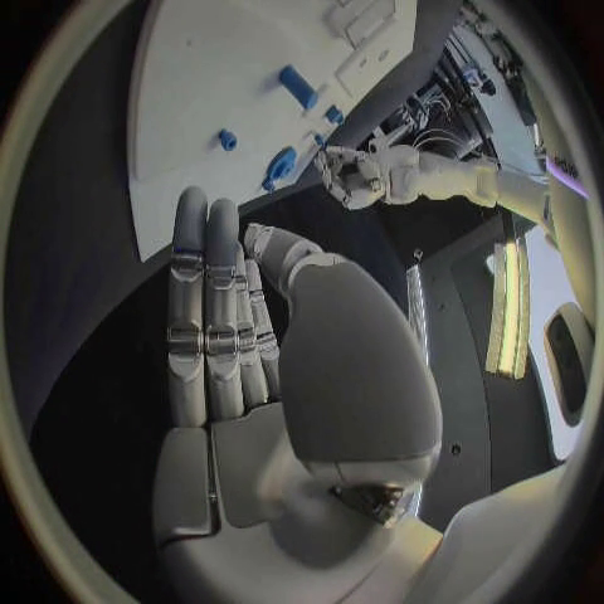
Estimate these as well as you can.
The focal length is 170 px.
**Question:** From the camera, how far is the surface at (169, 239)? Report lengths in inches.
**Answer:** 6.9 inches

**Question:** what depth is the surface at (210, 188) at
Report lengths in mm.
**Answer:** 177 millimetres

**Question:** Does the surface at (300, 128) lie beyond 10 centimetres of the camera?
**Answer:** yes

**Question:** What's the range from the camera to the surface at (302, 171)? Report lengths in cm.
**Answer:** 39.6 centimetres

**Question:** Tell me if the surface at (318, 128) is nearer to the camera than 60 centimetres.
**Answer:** yes

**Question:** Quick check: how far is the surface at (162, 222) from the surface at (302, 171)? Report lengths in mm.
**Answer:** 362 millimetres

